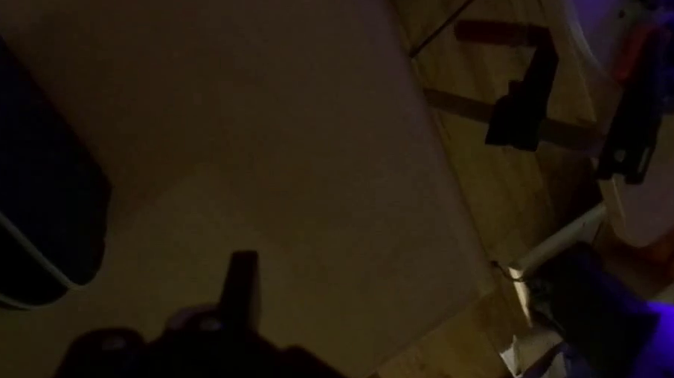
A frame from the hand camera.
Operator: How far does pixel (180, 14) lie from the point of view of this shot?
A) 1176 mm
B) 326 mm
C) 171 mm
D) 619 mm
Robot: B
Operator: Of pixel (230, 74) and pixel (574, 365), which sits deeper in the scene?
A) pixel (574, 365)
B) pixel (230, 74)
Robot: A
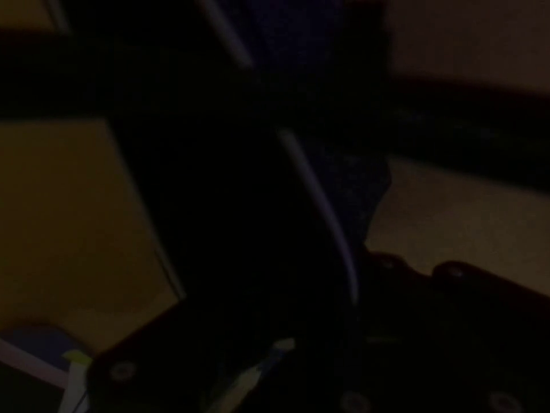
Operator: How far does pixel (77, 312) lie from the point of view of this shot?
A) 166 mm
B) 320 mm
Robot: B
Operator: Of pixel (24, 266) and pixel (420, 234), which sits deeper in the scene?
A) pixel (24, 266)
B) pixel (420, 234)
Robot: A
